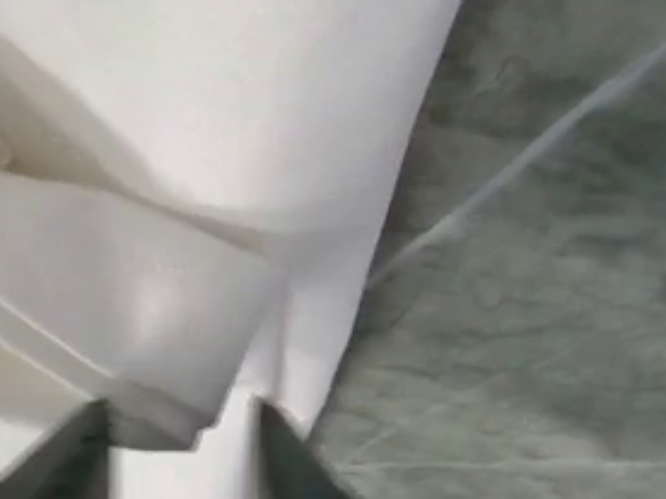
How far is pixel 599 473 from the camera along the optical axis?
0.21 m

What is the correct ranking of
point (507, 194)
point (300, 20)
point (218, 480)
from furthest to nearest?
1. point (218, 480)
2. point (507, 194)
3. point (300, 20)

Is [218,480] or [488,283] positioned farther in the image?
[218,480]

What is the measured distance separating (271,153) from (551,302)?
69 millimetres

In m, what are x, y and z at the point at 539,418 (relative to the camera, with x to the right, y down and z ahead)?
(0.043, 0.036, 0.207)

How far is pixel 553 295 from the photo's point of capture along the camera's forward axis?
0.18 m

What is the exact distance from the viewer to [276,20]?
130 millimetres

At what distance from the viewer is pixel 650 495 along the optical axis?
21.4 cm

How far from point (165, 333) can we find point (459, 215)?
6.1 cm

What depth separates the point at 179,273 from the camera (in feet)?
0.49

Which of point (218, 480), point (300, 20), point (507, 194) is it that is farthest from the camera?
point (218, 480)

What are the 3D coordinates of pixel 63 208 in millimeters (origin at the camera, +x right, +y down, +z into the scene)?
(-44, -7, 152)

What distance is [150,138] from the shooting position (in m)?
0.15

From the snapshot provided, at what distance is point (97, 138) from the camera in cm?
15.3

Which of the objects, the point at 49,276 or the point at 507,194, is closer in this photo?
the point at 49,276

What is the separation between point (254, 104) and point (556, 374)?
0.304 feet

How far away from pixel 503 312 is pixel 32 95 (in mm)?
97

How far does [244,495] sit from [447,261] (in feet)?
0.25

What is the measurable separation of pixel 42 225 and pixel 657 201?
102mm

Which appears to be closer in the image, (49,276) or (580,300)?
(49,276)

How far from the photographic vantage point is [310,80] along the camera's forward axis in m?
0.14

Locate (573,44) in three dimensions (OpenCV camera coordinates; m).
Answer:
(0.036, -0.031, 0.151)

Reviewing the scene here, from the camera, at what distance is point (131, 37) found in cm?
13.9
